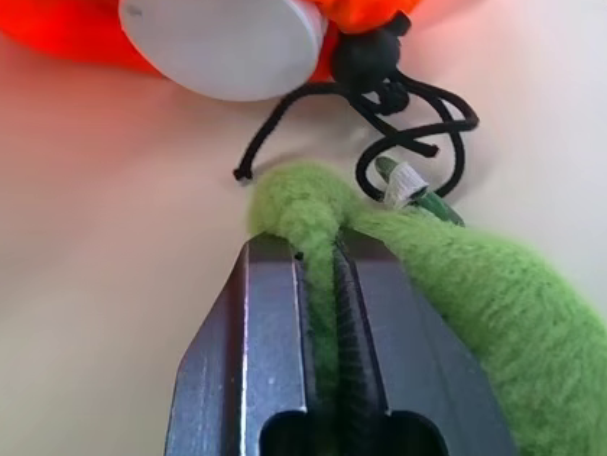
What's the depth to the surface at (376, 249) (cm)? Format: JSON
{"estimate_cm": 8.7}
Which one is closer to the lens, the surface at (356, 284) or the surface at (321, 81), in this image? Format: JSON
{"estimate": "surface at (356, 284)"}
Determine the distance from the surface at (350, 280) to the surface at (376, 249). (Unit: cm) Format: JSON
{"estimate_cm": 1.1}
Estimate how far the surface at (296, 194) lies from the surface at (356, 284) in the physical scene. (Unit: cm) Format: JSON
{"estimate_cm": 2.5}
